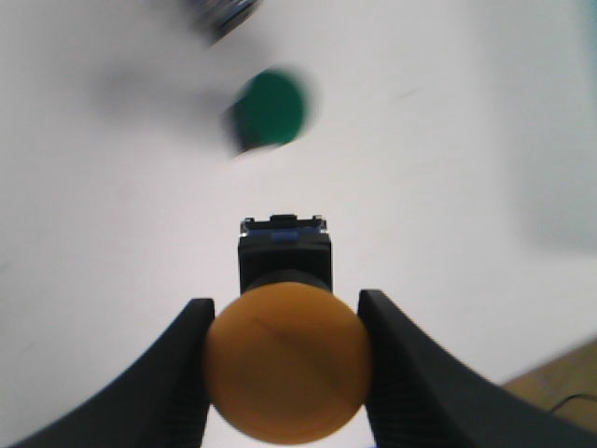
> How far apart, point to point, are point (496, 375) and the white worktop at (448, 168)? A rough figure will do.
17 centimetres
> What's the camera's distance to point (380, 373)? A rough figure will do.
10 centimetres
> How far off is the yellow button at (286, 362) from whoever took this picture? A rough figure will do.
9 centimetres
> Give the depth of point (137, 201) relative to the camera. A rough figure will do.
30 centimetres
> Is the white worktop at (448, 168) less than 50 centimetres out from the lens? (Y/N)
Y
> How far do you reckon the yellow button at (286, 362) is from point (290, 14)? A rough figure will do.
28 centimetres
